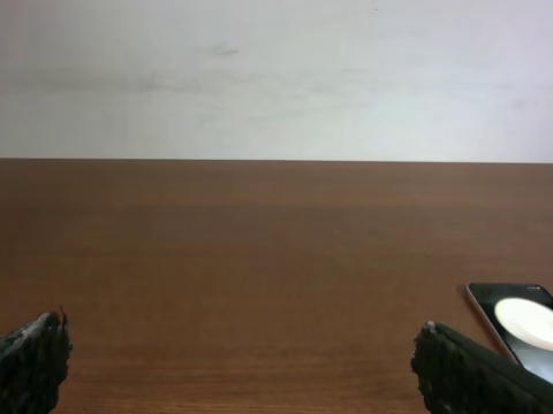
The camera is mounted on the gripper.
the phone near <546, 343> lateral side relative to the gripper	right
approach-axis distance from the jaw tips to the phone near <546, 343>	15 cm
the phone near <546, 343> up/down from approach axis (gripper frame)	15 cm down
